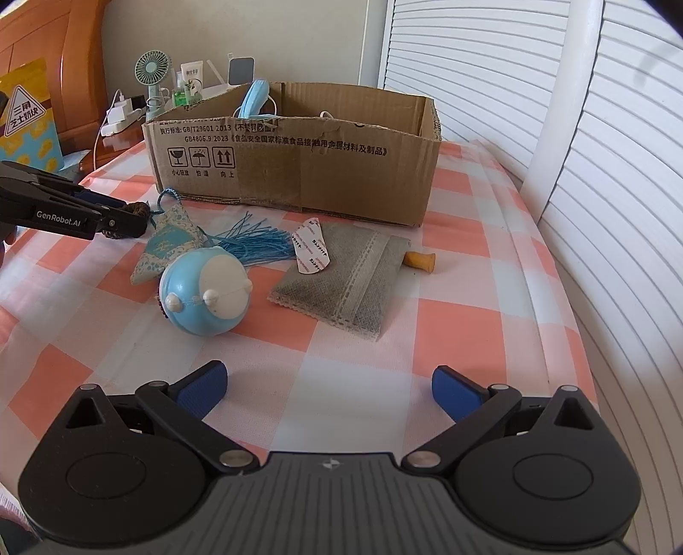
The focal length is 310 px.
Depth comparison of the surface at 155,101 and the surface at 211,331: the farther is the surface at 155,101.
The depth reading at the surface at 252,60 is 619 mm.
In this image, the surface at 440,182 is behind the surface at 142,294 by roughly 131 mm.
